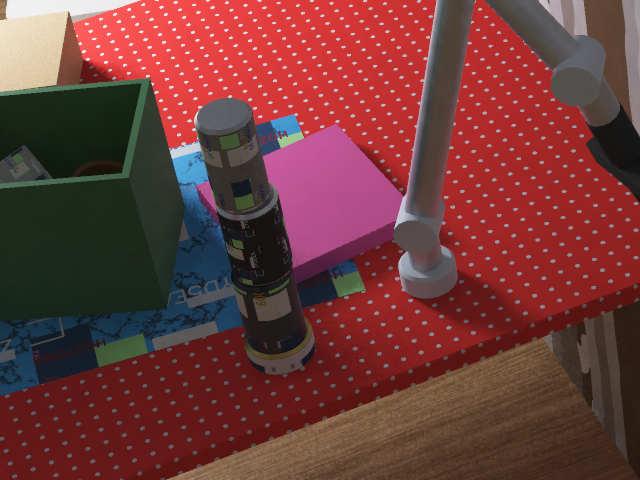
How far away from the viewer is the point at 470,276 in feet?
8.420

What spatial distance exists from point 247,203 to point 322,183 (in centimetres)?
40.3

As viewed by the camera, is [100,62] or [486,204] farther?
[100,62]

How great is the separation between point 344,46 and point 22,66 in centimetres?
46.6

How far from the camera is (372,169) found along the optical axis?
8.903 feet

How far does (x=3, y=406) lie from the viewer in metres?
2.527

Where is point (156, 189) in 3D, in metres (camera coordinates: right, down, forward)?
(-0.209, -0.064, 2.607)

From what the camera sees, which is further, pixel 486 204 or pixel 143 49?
pixel 143 49

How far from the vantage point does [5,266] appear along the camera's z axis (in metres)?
2.581

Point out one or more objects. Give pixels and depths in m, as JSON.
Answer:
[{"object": "can", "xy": [257, 242], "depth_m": 2.349}]

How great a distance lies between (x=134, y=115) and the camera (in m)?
2.649

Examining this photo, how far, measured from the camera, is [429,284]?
2527mm

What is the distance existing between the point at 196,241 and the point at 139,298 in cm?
14.1

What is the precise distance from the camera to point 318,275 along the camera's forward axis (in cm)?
261.3

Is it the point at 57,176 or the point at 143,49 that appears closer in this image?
the point at 57,176

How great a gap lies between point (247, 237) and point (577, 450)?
107.8 centimetres

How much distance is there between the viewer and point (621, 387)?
3.093m

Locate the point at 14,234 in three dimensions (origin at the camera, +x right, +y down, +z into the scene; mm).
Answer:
(-380, -7, 2544)
